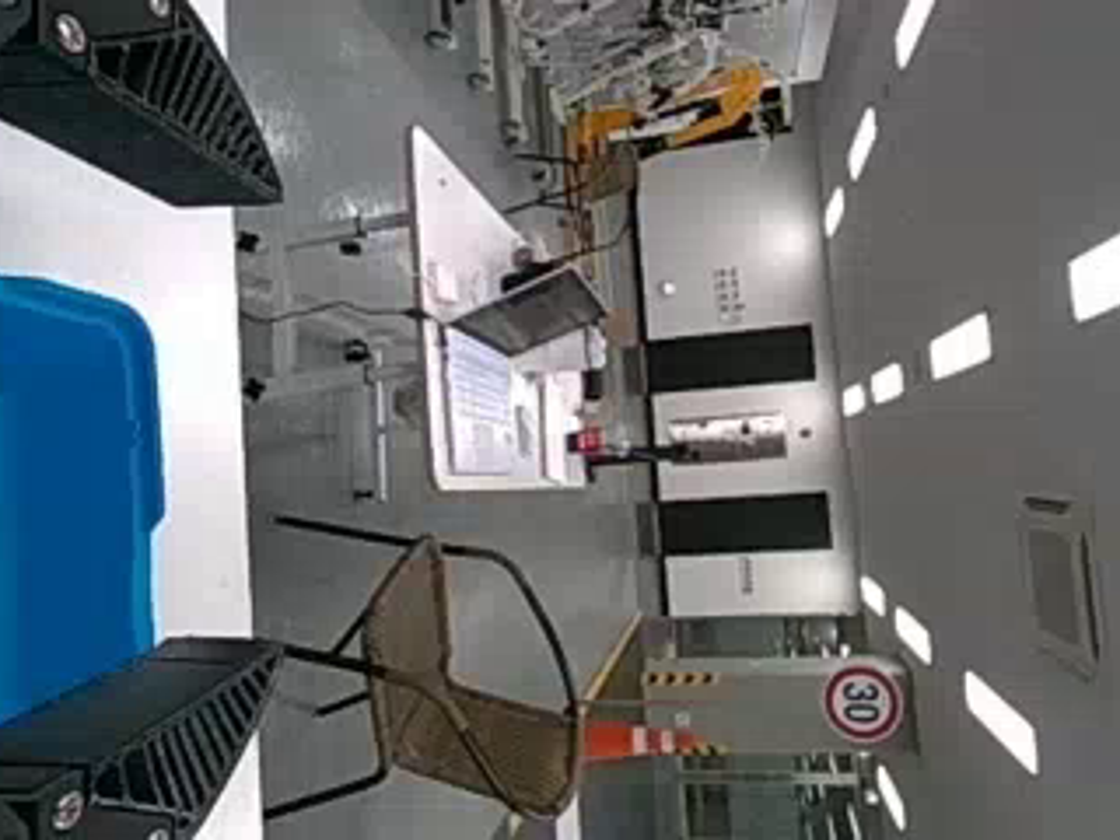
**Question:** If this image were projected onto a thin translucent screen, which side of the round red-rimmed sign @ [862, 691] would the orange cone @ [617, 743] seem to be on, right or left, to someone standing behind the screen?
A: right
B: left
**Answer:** A

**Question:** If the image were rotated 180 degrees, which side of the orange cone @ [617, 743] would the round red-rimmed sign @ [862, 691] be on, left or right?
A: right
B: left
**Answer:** B

